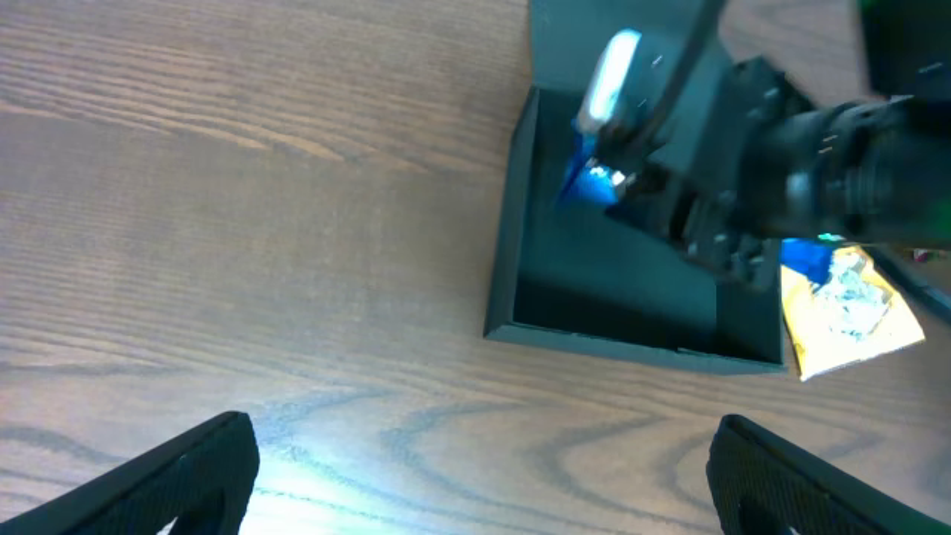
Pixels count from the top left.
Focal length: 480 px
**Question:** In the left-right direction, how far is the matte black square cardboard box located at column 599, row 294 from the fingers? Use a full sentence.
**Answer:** The lateral move that lines the hand up with the matte black square cardboard box is 10.0 centimetres to the right.

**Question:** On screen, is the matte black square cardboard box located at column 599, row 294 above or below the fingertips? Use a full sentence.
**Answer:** In the 2D image, the matte black square cardboard box located at column 599, row 294 is above the fingertips.

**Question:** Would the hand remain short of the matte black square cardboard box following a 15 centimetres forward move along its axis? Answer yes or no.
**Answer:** Yes.

